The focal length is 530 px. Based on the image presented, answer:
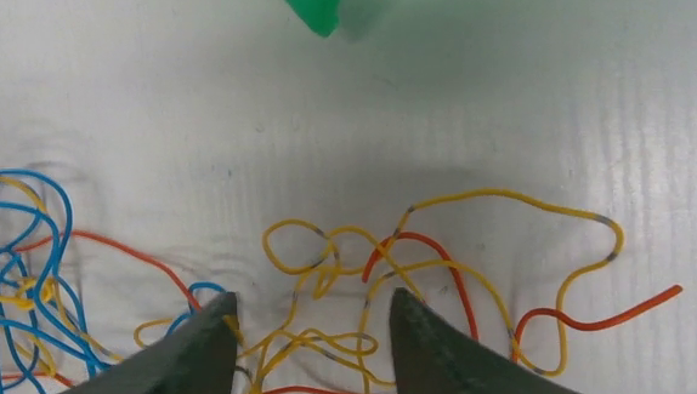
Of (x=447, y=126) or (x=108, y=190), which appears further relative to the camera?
(x=108, y=190)

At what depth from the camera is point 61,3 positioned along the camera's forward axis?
7.03 inches

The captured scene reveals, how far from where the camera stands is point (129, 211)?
0.180 m

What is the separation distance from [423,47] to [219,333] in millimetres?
96

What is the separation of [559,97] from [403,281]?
0.220ft

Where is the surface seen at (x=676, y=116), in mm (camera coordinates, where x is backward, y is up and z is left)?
(-138, 20, -82)

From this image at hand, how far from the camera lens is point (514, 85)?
147 mm

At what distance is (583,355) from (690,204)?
0.049 m

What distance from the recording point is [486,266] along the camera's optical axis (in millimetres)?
153

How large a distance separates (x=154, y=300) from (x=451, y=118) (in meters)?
0.119

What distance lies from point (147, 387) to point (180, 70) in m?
0.121

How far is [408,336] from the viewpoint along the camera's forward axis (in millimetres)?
114

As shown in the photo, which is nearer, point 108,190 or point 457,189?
point 457,189

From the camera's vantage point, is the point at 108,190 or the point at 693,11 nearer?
the point at 693,11

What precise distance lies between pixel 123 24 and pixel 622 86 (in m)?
0.153

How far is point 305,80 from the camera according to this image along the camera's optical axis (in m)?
0.161

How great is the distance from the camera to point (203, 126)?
0.170 meters

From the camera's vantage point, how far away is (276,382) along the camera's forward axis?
0.570 feet

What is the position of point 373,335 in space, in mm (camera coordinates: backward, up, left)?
(-164, -44, -7)

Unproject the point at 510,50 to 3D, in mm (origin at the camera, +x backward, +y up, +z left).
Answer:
(-146, 39, -43)

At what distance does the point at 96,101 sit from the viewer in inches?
7.05
